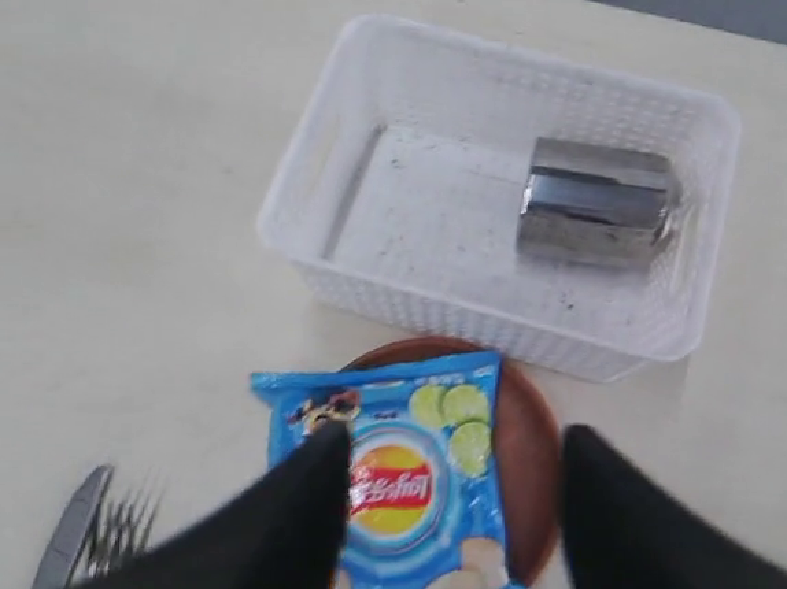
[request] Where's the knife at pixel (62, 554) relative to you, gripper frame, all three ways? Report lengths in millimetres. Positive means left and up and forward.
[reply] +194, -173, +188
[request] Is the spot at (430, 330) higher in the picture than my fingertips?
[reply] yes
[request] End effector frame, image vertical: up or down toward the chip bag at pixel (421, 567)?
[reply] down
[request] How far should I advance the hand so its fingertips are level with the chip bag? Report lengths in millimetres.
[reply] 149
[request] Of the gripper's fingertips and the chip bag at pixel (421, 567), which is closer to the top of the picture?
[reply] the gripper's fingertips
